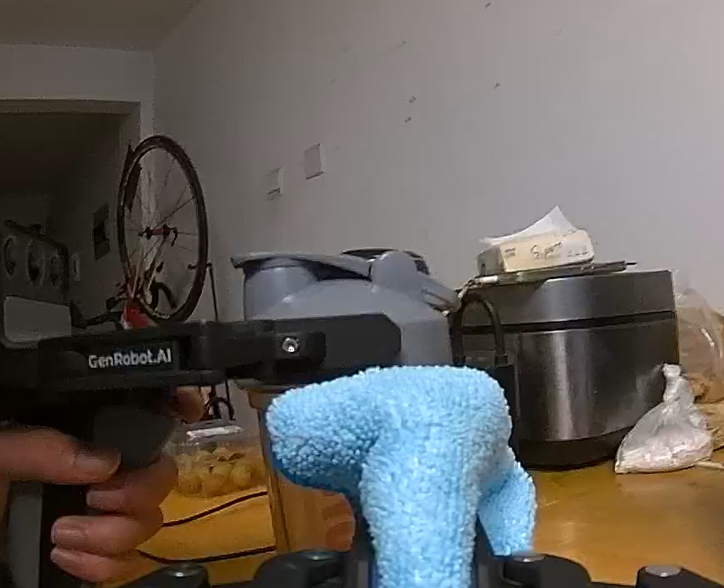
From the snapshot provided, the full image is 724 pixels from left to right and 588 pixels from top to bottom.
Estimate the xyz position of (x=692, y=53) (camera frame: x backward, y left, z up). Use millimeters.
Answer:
(-930, -565, 445)

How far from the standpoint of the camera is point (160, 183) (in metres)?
2.48

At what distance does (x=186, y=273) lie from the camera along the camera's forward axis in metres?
2.25

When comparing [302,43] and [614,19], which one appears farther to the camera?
[302,43]

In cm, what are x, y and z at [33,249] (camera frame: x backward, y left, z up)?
(-25.8, 15.1, 2.4)

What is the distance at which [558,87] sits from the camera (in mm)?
1163

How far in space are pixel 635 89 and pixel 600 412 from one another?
2.324 feet

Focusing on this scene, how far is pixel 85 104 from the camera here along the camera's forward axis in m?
2.70

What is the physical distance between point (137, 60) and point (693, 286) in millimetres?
2758

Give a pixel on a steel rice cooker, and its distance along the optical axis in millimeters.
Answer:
(587, 363), 602 millimeters

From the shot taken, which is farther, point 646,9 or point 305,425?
point 646,9

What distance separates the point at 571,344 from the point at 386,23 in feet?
4.05

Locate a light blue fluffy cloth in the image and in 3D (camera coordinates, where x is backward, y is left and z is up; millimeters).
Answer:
(411,447), at (-110, -9, -28)

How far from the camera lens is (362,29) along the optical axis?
64.26 inches

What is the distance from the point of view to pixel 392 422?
0.12 m

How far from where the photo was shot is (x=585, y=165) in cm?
112.7

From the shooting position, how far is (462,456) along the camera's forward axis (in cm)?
11.0

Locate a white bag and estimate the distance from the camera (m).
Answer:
(662,431), 0.589 m

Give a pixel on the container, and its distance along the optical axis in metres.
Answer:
(335, 293), 0.249 metres

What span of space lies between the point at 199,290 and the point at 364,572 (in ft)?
6.99

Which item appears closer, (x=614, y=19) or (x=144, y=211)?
(x=614, y=19)
